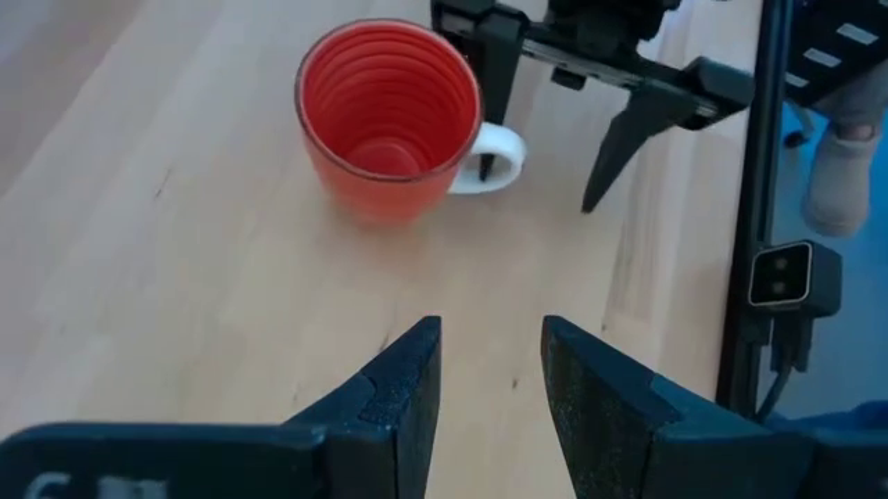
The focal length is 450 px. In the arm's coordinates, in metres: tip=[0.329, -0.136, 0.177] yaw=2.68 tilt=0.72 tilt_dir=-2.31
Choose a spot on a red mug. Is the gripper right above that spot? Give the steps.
Red mug: at (390, 112)
Where the gripper would land: (395, 380)
Gap right in the image ≈ -0.017 m
Gap up in the image ≈ 0.151 m
Image right, in the arm's axes = (cos(yaw), sin(yaw)) = (cos(2.68), sin(2.68)) = (-0.895, 0.445)
Image up, in the arm's axes = (-sin(yaw), cos(yaw)) = (-0.445, -0.895)
Move = gap right × image right + gap up × image up = -0.017 × (-0.895, 0.445) + 0.151 × (-0.445, -0.895) = (-0.052, -0.143) m
New position = tip + move = (0.329, -0.136) + (-0.052, -0.143) = (0.277, -0.279) m
Length of the move = √((-0.052)² + (-0.143)²) = 0.152 m
Lined up (within 0.02 m)? 0.152 ≥ 0.02, so no
